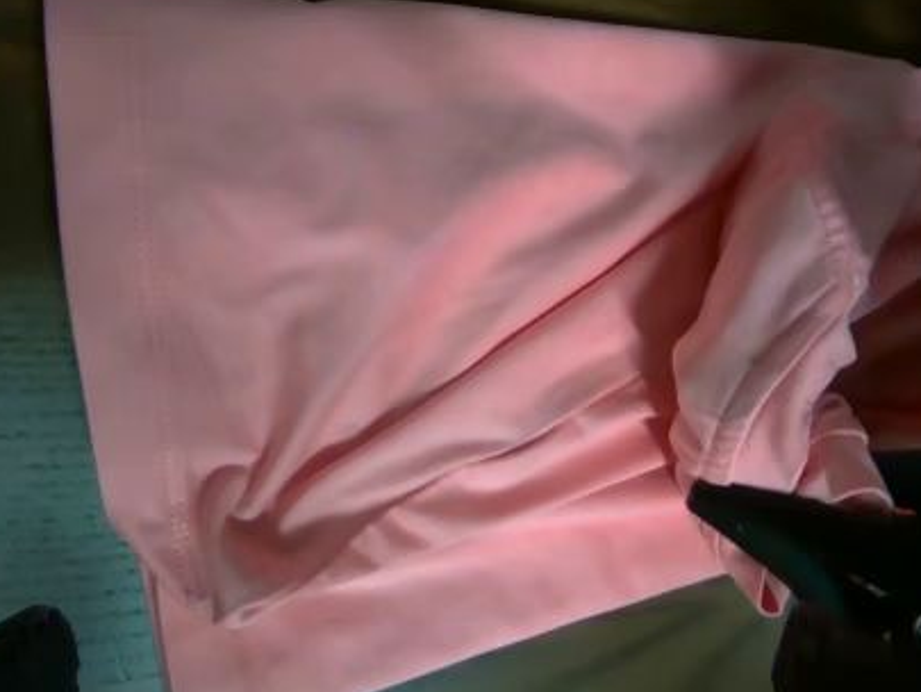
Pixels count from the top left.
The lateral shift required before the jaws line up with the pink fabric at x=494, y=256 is 21 millimeters right.
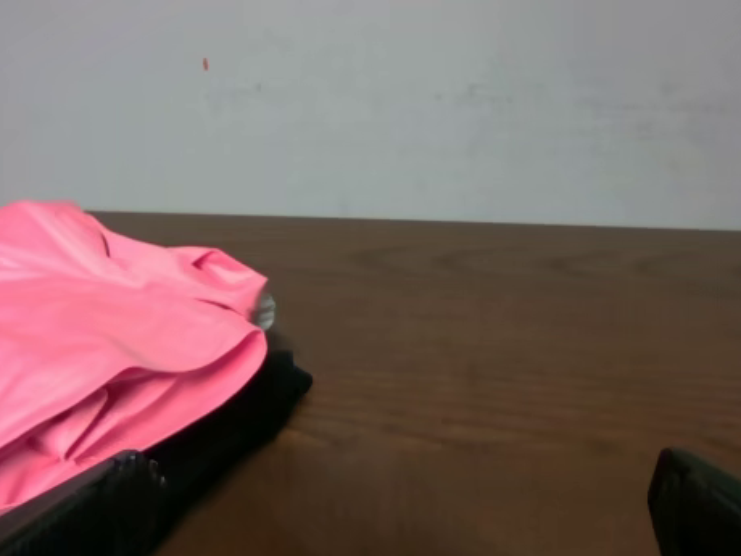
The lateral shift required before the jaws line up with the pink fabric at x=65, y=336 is 142 millimeters left.
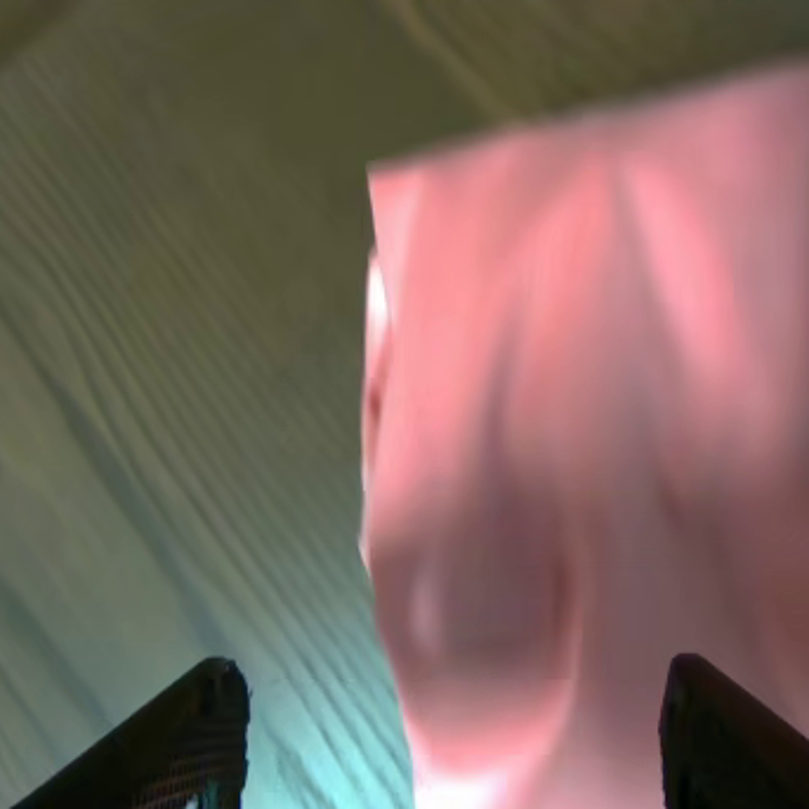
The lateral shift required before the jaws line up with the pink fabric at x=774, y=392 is 98 millimeters right.
